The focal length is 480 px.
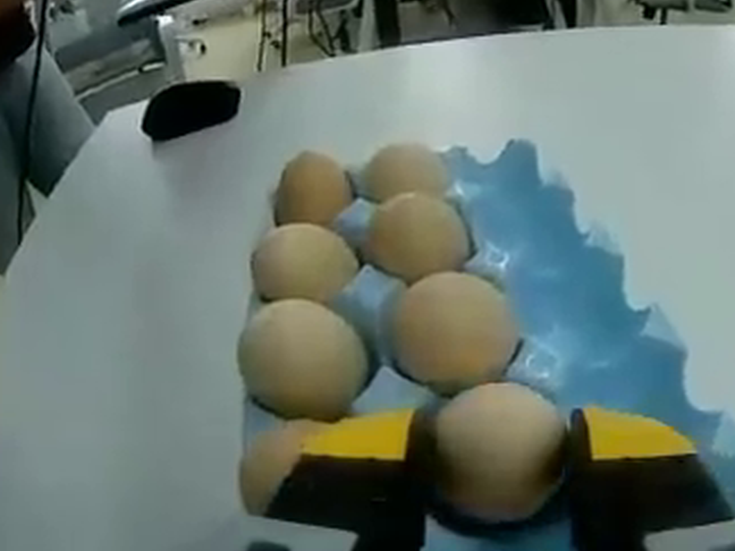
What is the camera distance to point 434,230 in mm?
171

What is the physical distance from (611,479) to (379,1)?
2.221 ft

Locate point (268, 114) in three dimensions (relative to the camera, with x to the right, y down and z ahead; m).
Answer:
(-0.089, -0.131, 0.387)

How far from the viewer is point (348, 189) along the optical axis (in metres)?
0.225

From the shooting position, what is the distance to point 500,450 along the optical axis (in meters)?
0.098

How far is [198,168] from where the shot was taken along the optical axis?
1.117 feet

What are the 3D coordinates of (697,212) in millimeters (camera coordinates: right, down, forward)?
(181, -30, 216)

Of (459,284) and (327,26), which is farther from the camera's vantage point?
(327,26)

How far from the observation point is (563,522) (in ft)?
0.364

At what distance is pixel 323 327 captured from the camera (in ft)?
0.481

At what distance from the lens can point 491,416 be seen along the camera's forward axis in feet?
0.345

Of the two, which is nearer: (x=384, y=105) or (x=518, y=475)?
(x=518, y=475)

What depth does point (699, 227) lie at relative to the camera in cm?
20.7

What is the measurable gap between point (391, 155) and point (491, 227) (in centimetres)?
5.7

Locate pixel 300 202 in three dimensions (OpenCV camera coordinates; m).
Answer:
(-0.031, -0.032, 0.218)

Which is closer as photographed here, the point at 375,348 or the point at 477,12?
the point at 375,348

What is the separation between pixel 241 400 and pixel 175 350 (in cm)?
4.9

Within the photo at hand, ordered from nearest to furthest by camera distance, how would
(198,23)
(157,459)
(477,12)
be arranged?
(157,459) < (477,12) < (198,23)

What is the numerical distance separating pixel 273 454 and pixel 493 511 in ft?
0.181

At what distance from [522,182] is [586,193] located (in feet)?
0.168

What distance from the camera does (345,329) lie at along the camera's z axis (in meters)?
0.151

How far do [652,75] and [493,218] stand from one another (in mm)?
280

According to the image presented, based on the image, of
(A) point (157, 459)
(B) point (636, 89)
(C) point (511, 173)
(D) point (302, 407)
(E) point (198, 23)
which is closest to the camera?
(D) point (302, 407)
